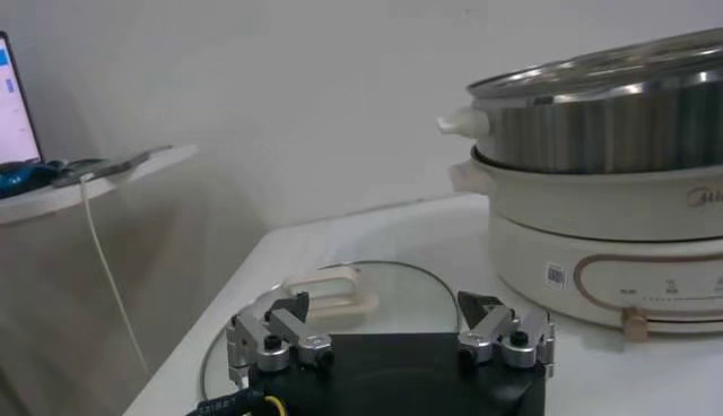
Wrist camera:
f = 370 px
If I'm looking through this camera, how far away is the point at (58,280)? Measure in inches. Return JSON. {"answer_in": 35.6}
Does the point at (155,299) fall at a range of less than 10 inches from the camera? Return JSON. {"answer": false}
distance from camera to the point at (402,79)? Measure in inches. Return JSON. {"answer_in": 26.9}
